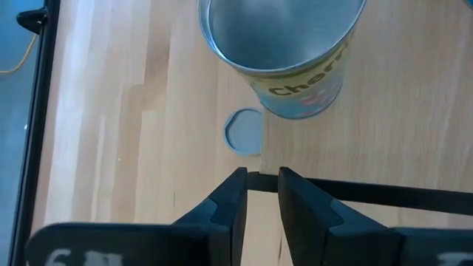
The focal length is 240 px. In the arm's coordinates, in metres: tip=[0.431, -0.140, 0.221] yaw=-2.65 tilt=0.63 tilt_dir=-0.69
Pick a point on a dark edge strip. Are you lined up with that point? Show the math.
Dark edge strip: pixel (369, 194)
Where the gripper would land, going straight down: (274, 181)
Error right in the picture ≈ 0.055 m
Error up in the picture ≈ -0.008 m
Picture right, in the arm's axes = (cos(yaw), sin(yaw)) = (cos(-2.65), sin(-2.65)) = (-0.882, -0.472)
Picture up, in the arm's axes = (-sin(yaw), cos(yaw)) = (0.472, -0.882)
Move = error right × picture right + error up × picture up = 0.055 × (-0.882, -0.472) + (-0.008) × (0.472, -0.882) = (-0.052, -0.019) m
Target = tip + move = (0.431, -0.140) + (-0.052, -0.019) = (0.379, -0.159) m
Length of the move = √((-0.052)² + (-0.019)²) = 0.055 m
Lined up (within 0.02 m)? 0.055 ≥ 0.02, so no
